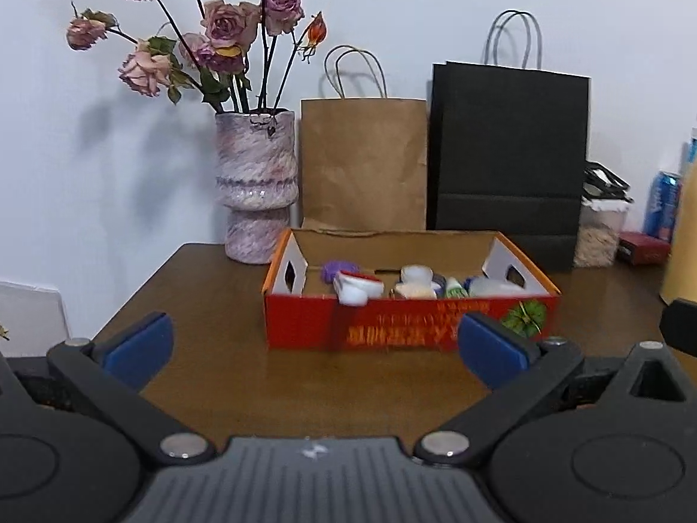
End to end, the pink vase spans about 234 mm.
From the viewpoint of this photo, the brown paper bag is 698 mm away.
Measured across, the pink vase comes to 124 mm.
